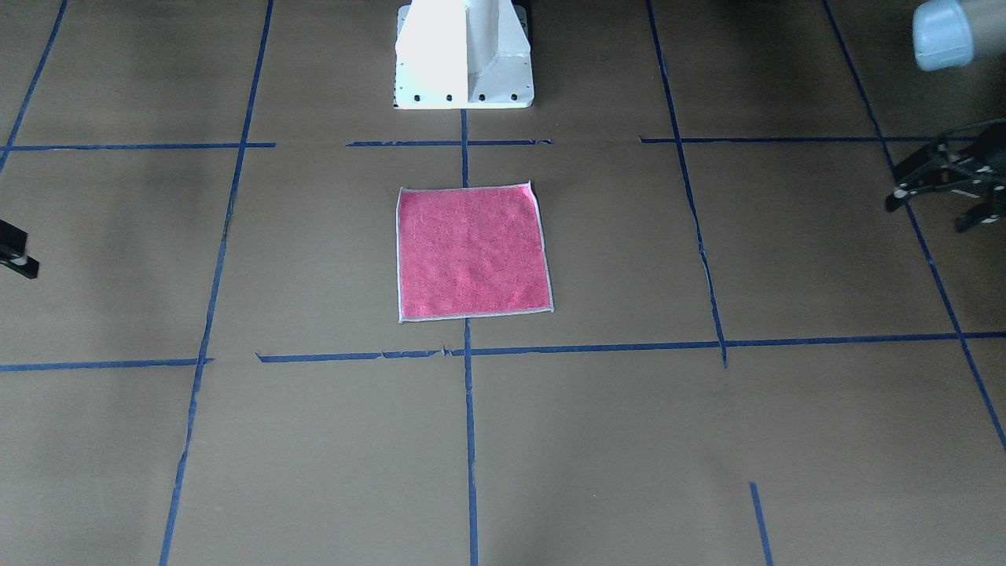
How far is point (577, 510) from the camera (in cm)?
74.7
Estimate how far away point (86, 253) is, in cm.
87.5
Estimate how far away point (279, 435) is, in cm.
77.4
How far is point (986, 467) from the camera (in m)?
0.79
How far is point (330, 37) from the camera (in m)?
1.08
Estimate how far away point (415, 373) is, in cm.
81.6
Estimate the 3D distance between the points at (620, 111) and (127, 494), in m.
1.01
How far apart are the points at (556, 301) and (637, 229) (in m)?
0.20
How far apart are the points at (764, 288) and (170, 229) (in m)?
0.99
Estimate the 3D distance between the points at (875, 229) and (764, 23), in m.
0.51
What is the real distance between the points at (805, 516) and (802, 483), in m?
0.04
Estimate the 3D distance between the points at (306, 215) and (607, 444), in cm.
61.4
